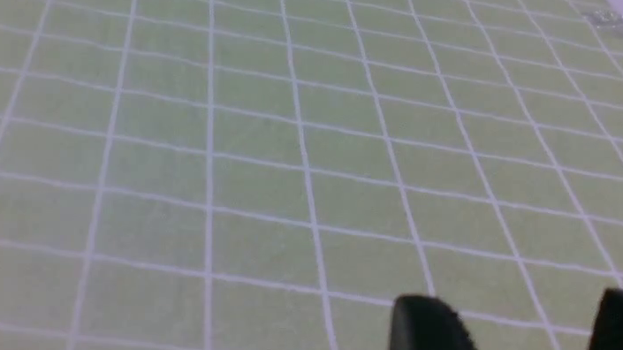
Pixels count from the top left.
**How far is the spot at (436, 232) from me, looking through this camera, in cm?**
37.0 cm

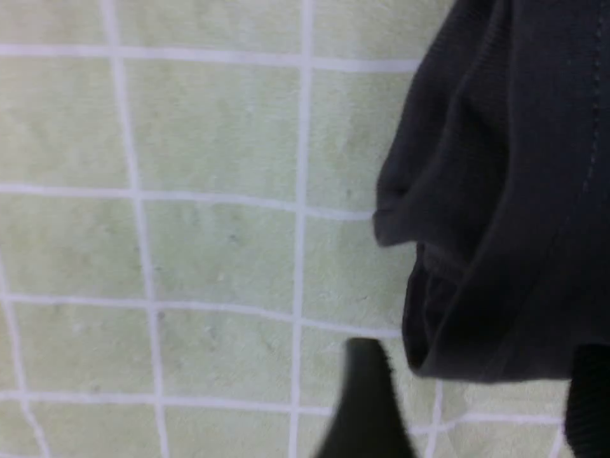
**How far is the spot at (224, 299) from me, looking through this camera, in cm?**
18.0 cm

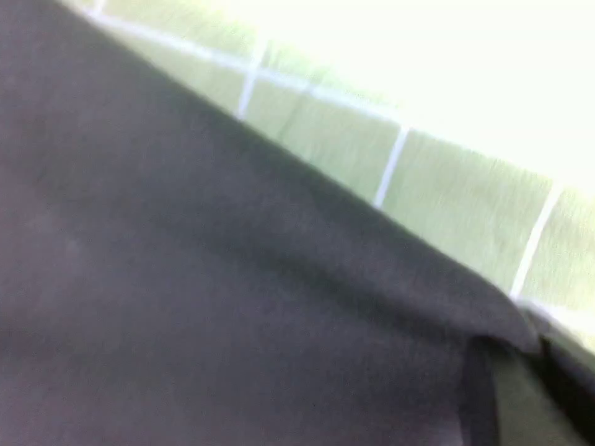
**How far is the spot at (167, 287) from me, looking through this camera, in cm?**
15.7 cm

